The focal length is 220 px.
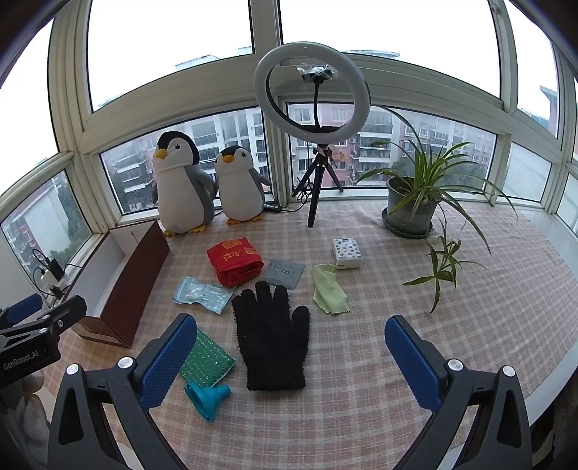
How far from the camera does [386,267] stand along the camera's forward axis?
45.6cm

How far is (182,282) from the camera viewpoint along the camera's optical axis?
0.465 meters

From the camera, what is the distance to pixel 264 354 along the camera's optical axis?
1.013 feet

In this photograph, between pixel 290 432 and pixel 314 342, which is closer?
pixel 290 432

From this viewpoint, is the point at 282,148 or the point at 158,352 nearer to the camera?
the point at 158,352

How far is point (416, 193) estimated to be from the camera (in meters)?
0.436

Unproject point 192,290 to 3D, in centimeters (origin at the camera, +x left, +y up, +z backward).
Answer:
(20.4, -8.2, -42.9)

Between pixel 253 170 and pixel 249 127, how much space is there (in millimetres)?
146

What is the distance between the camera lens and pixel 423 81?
400 millimetres

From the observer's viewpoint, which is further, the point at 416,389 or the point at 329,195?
the point at 329,195

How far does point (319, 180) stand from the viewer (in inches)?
21.61

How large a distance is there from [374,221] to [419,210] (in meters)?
0.145

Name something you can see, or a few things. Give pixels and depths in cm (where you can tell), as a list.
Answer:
- black glove (273, 336): 33.1 cm
- clear packet (202, 293)
- tissue pack (347, 253): 45.9 cm
- grey packet (284, 273): 46.1 cm
- yellow cloth (329, 289): 40.7 cm
- red pouch (235, 264): 43.9 cm

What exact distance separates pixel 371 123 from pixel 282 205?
0.384 m

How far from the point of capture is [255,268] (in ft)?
1.510

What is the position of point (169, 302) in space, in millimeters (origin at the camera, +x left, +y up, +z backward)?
(257, -110, -420)

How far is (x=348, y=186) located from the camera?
708 millimetres

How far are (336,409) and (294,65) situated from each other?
66.4 centimetres
